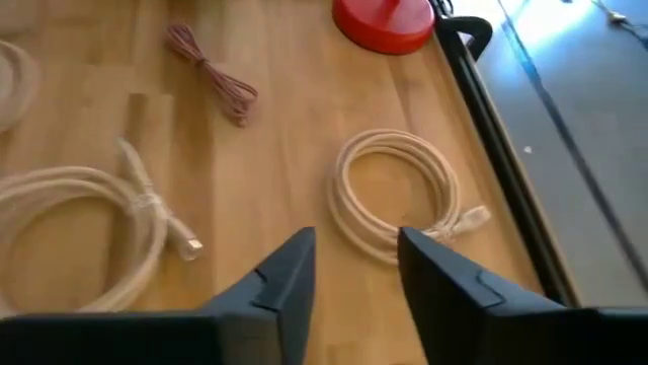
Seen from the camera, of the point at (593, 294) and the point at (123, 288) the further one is the point at (593, 294).
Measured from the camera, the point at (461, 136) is 0.414 m away.
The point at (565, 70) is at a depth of 2.097 m.
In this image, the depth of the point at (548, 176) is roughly 1.637 m.
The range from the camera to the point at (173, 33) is 0.385 m.
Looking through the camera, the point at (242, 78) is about 0.387 m away.
